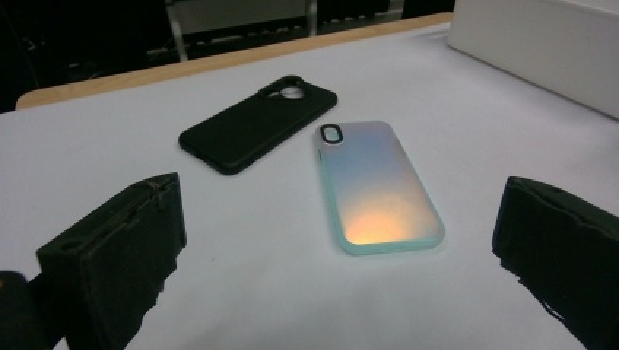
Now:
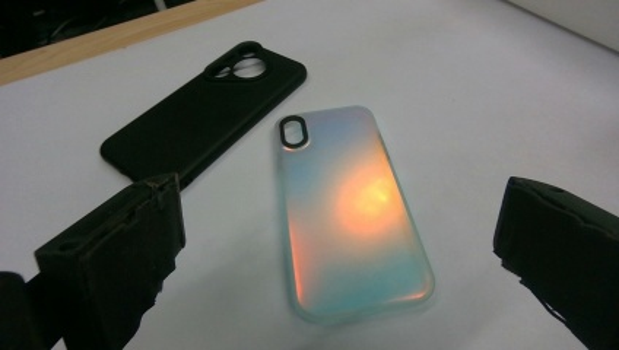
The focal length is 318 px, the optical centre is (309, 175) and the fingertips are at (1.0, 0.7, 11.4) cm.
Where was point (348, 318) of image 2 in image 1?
[379, 252]
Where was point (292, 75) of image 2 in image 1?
[327, 98]
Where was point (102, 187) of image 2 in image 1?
[180, 163]
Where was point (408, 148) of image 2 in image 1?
[420, 150]
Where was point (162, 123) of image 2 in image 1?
[228, 123]
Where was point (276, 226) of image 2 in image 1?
[320, 195]
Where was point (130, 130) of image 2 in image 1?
[203, 126]
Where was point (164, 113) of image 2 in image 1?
[228, 117]
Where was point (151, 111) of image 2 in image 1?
[218, 115]
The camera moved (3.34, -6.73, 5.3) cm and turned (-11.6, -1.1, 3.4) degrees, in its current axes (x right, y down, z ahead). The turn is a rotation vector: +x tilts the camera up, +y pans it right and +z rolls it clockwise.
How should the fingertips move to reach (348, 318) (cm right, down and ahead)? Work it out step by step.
Match in image 1: (379, 252)
Lens distortion: small
Without the rotation = (379, 252) rotated by (11.6, 1.1, -3.4) degrees = (386, 182)
Disparity in y = 182 - 318 = -136 px
Pixels from centre = 182 - 175 = 7 px
Depth = (focal length * move down - pixels from centre * move ahead) / disparity = (318 * (-6.73) - 7 * 5.3) / (-136) = (-2140.14 - 37.1) / (-136) = -2177.24 / (-136) = 16.0 cm
Right of the camera = (x - centre x) * depth / focal length = (348 - 309) * 16.0 / 318 = 2.0 cm
Down from the camera = (y - centre y) * depth / focal length = (318 - 175) * 16.0 / 318 = 7.2 cm
Offset = (right, down, depth) - fingertips = (2.0, 7.2, 16.0) - (1.0, 0.7, 11.4) = (1.0, 6.5, 4.6) cm
Would closing now pinch that exact spot? no
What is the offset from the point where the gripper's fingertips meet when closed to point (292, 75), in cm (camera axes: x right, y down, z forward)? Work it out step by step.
Match in image 1: (327, 98)
Lens distortion: small
Without the rotation = (327, 98) rotated by (11.6, 1.1, -3.4) degrees = (328, 24)
Disparity in y = 24 - 75 = -51 px
Pixels from centre = 24 - 175 = -151 px
Depth = (focal length * move down - pixels from centre * move ahead) / disparity = (318 * (-6.73) - (-151) * 5.3) / (-51) = (-2140.14 - (-800.3)) / (-51) = -1339.84 / (-51) = 26.3 cm
Right of the camera = (x - centre x) * depth / focal length = (292 - 309) * 26.3 / 318 = -1.4 cm
Down from the camera = (y - centre y) * depth / focal length = (75 - 175) * 26.3 / 318 = -8.3 cm
Offset = (right, down, depth) - fingertips = (-1.4, -8.3, 26.3) - (1.0, 0.7, 11.4) = (-2.4, -9.0, 14.9) cm
Would closing now pinch that exact spot? no
